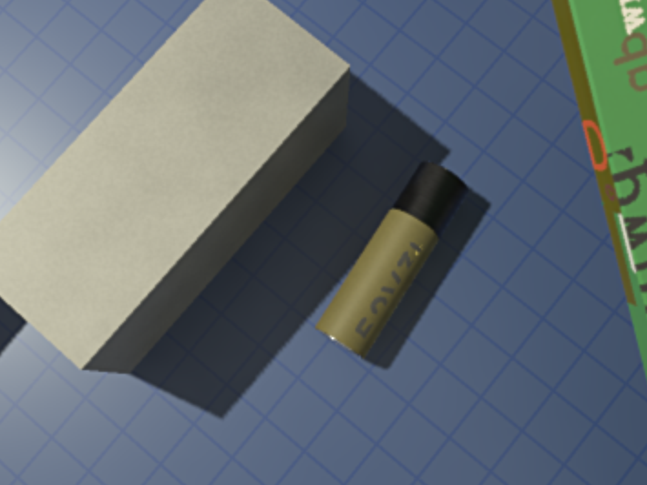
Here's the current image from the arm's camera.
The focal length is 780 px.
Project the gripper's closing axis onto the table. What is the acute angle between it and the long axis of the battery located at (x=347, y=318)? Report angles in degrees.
56°.
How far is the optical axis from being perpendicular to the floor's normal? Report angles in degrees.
79°.
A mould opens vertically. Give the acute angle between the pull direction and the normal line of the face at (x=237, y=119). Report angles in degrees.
0°.
